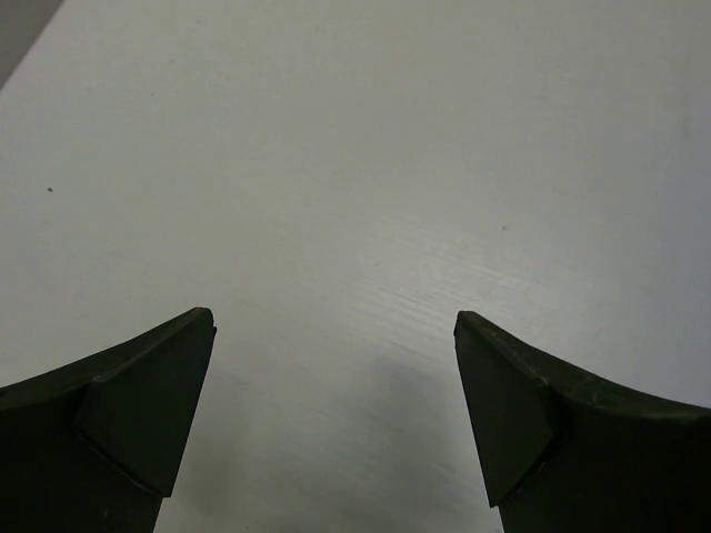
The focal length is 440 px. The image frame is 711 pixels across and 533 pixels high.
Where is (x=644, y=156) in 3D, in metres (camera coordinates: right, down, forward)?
(0.157, -0.061, 0.228)

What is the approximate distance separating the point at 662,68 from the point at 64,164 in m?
0.342

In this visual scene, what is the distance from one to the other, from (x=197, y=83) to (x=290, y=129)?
6.7 cm

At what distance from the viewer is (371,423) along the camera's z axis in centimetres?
20.0

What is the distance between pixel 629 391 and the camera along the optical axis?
0.080 metres

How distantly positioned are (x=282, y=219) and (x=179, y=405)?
0.126 meters

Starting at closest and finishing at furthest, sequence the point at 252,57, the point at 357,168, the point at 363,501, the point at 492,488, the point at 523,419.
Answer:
the point at 523,419
the point at 492,488
the point at 363,501
the point at 357,168
the point at 252,57

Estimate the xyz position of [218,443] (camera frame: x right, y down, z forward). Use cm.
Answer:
(-6.0, 8.0, 20.1)

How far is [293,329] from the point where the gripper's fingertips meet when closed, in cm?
6.9

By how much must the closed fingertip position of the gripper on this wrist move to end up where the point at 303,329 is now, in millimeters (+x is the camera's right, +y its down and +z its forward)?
(-16, 12, 64)

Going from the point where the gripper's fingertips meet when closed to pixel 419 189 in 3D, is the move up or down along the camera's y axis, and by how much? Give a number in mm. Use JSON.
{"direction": "up", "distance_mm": 60}

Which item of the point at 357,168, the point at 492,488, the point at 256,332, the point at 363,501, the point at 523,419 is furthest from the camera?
the point at 357,168

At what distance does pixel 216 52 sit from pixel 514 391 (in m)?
0.258

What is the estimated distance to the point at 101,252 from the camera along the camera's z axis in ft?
0.758

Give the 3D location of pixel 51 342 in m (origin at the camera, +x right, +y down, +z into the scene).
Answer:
(-0.150, 0.037, 0.219)

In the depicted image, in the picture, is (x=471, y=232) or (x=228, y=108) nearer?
(x=471, y=232)

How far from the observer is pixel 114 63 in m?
0.265

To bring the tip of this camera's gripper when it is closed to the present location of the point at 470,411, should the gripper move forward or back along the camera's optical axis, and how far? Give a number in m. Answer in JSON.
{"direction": "back", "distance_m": 0.018}

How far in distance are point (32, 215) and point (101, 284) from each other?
62 millimetres

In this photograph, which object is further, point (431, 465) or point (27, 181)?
point (27, 181)

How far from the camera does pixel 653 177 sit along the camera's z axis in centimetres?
22.4

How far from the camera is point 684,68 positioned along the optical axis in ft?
0.789

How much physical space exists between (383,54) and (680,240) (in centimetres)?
18.7

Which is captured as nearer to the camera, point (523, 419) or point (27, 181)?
point (523, 419)

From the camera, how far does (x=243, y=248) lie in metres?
0.227

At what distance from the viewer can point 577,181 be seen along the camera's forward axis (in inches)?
8.89

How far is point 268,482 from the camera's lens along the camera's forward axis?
0.642 feet
